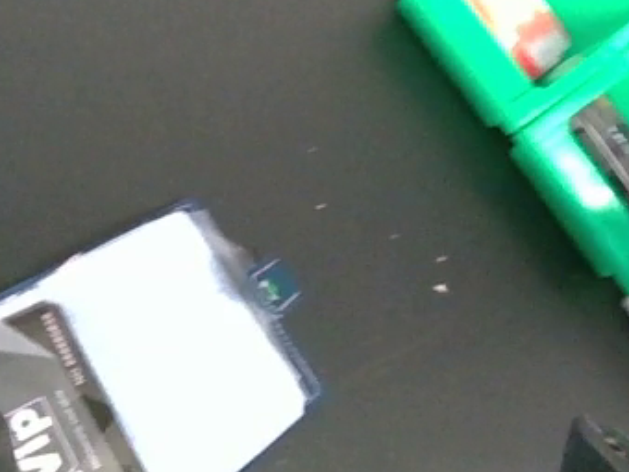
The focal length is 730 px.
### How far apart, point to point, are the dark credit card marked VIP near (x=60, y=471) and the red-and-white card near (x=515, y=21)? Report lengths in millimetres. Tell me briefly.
Roughly 421 mm in a straight line.

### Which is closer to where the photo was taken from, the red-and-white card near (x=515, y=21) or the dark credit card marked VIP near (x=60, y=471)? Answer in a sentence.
The dark credit card marked VIP is closer.

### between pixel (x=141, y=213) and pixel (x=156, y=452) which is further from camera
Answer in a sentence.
Pixel (x=141, y=213) is the farther one.

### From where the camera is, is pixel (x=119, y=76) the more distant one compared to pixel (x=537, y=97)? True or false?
False

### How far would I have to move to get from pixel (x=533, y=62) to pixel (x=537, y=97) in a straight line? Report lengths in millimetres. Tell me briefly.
Straight line: 78 mm.

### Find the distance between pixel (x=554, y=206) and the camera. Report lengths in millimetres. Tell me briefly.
Somewhere near 458 mm.

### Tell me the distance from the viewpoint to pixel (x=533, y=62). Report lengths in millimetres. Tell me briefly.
Estimated at 498 mm.

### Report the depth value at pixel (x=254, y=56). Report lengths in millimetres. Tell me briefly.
About 370 mm from the camera.

